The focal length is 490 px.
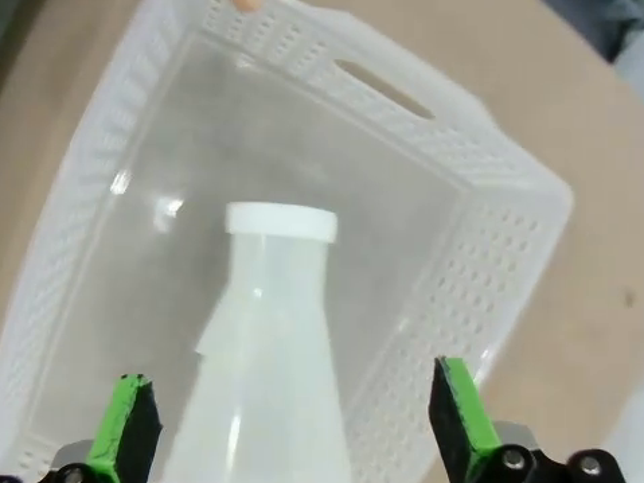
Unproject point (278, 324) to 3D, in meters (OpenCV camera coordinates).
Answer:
(-0.019, 0.038, 0.221)

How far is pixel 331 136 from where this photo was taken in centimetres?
26.6

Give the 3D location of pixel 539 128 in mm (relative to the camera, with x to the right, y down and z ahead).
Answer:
(145, -76, 299)

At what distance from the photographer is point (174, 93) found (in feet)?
0.787

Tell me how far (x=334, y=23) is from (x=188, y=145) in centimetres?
10.5

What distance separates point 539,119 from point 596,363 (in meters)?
0.207

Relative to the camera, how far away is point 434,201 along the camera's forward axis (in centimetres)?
28.9

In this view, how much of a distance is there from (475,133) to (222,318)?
5.77 inches

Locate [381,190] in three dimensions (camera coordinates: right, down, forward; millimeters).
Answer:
(34, -29, 279)

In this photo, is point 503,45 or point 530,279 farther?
point 503,45

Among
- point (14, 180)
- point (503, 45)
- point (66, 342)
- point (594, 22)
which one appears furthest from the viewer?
point (594, 22)

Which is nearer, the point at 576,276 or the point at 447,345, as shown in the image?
the point at 447,345

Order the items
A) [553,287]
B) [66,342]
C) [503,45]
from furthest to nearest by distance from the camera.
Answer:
[553,287] → [503,45] → [66,342]

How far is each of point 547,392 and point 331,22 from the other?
0.313m

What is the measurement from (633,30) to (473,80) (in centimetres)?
145.7

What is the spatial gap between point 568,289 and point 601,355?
82mm

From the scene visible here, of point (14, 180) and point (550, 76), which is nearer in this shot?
point (14, 180)

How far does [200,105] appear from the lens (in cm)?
24.5

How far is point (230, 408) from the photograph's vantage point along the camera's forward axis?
0.685ft

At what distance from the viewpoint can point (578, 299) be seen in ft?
1.098

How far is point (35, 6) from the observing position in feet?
0.690

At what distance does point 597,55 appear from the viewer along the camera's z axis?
30.2 cm

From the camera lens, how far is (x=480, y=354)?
234mm
